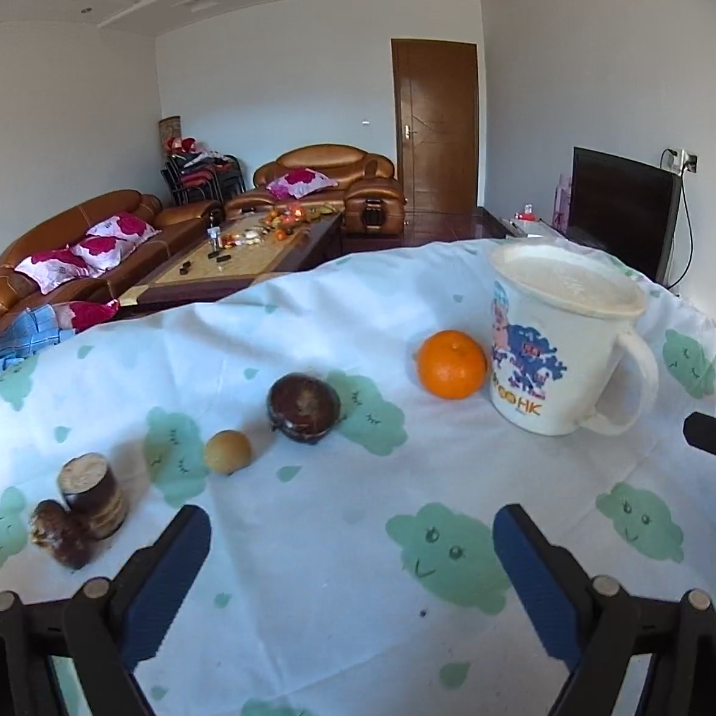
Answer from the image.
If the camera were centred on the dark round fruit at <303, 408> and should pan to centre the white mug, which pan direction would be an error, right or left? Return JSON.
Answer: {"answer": "left"}
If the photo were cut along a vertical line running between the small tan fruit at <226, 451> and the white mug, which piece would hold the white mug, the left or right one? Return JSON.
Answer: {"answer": "right"}
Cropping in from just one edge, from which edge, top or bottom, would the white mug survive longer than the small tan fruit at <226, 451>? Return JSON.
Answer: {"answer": "bottom"}
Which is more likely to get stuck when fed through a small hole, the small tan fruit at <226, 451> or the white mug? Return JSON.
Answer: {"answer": "the white mug"}
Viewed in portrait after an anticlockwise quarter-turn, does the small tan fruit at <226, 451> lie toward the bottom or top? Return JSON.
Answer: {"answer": "bottom"}
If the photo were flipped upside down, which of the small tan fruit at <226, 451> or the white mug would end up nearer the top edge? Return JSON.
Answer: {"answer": "the small tan fruit"}
